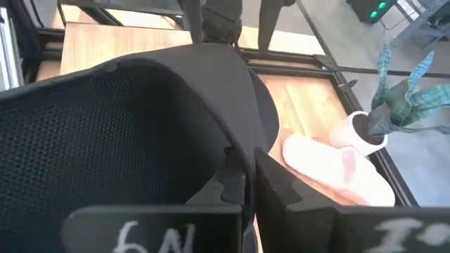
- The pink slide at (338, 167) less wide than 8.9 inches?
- Yes
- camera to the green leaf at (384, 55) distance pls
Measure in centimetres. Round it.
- 44 centimetres
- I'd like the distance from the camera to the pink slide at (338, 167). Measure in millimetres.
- 472 millimetres
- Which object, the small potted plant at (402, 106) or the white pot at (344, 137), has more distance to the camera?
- The white pot
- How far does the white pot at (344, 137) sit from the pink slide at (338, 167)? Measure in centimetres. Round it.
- 8 centimetres
